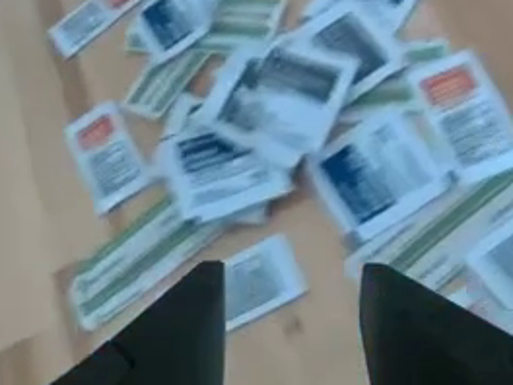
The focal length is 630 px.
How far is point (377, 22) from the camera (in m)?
0.30
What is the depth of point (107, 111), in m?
0.34
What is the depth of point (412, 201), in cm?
26.3
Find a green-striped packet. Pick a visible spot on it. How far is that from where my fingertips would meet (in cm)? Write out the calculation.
Where the fingertips would meet: at (295, 286), depth ≈ 10.9 cm
Green-striped packet: at (162, 82), depth ≈ 33.7 cm
Ahead = object depth - fingertip depth = 33.7 - 10.9 = 22.8 cm
Right of the fingertips ≈ -4.9 cm
Down from the fingertips ≈ -6.9 cm
Distance = √(ahead² + right² + down²) = √(22.8² + (-4.9)² + (-6.9)²) = 24.3 cm
